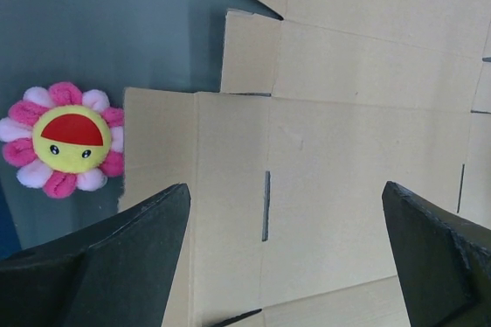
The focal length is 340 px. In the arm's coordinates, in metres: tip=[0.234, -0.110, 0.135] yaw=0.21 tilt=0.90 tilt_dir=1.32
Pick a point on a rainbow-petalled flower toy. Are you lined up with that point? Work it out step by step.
Rainbow-petalled flower toy: at (61, 134)
Going straight down, the gripper lands at: (207, 161)
Gap right in the picture ≈ -0.090 m
Gap up in the picture ≈ 0.024 m
Picture right, in the arm's axes = (cos(yaw), sin(yaw)) = (cos(0.21), sin(0.21)) = (0.978, 0.208)
Picture up, in the arm's axes = (-sin(yaw), cos(yaw)) = (-0.208, 0.978)
Move = gap right × picture right + gap up × picture up = -0.090 × (0.978, 0.208) + 0.024 × (-0.208, 0.978) = (-0.093, 0.005) m
Goal = tip + move = (0.234, -0.110) + (-0.093, 0.005) = (0.141, -0.105) m
Distance to move = √((-0.093)² + 0.005²) = 0.093 m
Lined up (within 0.02 m)? 0.093 ≥ 0.02, so no
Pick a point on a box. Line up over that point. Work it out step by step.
Box: at (369, 79)
Going straight down, the gripper lands at: (207, 161)
Gap right in the picture ≈ 0.154 m
Gap up in the picture ≈ 0.067 m
Picture right, in the arm's axes = (cos(yaw), sin(yaw)) = (cos(0.21), sin(0.21)) = (0.978, 0.208)
Picture up, in the arm's axes = (-sin(yaw), cos(yaw)) = (-0.208, 0.978)
Move = gap right × picture right + gap up × picture up = 0.154 × (0.978, 0.208) + 0.067 × (-0.208, 0.978) = (0.137, 0.098) m
Goal = tip + move = (0.234, -0.110) + (0.137, 0.098) = (0.371, -0.012) m
Distance to move = √(0.137² + 0.098²) = 0.168 m
Lined up to begin with (within 0.02 m)? 0.168 ≥ 0.02, so no
